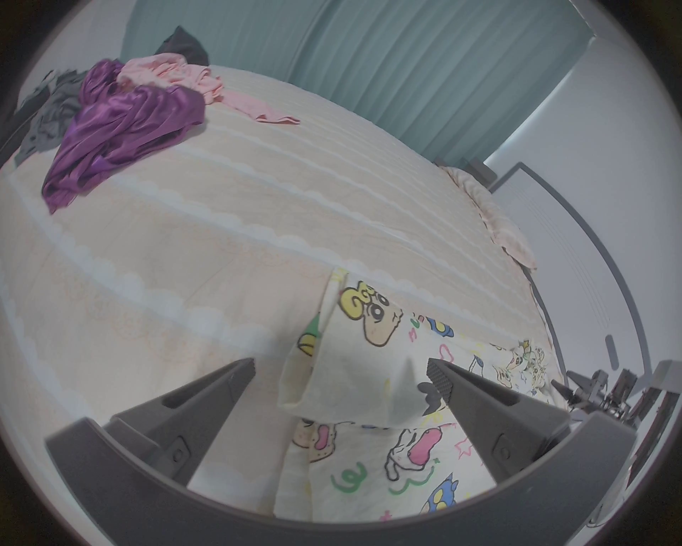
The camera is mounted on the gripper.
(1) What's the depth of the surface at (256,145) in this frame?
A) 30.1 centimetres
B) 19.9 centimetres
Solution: B
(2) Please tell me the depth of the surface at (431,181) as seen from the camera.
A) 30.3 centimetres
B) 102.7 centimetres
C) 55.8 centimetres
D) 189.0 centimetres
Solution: C
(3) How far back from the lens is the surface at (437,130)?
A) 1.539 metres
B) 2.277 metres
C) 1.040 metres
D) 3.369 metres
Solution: C
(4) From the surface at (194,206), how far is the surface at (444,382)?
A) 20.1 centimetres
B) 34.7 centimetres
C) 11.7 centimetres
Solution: A
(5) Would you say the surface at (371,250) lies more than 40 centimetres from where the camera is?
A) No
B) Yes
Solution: A
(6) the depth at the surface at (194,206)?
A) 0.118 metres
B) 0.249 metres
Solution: A
